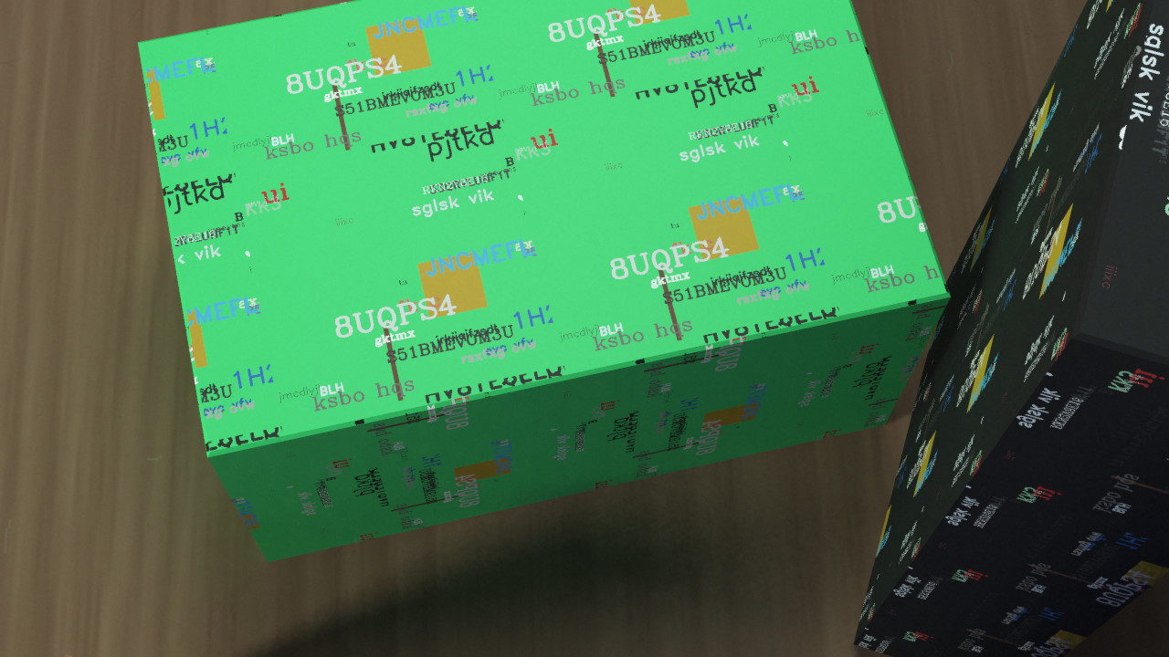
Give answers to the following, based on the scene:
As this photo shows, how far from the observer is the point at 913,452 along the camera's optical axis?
0.417 m

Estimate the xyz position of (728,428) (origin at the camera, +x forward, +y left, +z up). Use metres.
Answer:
(0.420, -0.033, -0.023)

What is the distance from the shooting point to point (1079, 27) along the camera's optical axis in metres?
0.339

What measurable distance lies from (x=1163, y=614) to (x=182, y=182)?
0.807 feet

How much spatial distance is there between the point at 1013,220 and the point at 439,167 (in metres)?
0.117

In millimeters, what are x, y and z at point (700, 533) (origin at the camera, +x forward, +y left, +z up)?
(438, -28, -49)

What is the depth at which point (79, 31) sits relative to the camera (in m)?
0.486

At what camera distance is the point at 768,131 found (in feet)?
1.264

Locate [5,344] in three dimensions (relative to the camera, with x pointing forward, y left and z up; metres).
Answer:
(0.453, 0.143, -0.004)

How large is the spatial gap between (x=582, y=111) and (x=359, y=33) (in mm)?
51

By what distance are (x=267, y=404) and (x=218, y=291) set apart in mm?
27

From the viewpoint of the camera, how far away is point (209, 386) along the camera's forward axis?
0.362 meters

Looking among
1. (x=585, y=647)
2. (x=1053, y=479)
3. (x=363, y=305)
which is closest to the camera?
(x=1053, y=479)

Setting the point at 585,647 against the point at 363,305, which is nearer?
the point at 363,305

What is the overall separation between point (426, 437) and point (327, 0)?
0.163m

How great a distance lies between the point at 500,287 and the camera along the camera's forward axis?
37.1 cm

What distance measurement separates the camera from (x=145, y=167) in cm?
47.2

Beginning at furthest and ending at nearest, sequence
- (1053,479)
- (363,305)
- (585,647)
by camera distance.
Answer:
(585,647)
(363,305)
(1053,479)

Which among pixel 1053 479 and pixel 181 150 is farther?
pixel 181 150

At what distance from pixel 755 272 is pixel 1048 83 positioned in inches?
2.70

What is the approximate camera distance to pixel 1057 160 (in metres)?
0.315

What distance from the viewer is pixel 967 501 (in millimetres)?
316
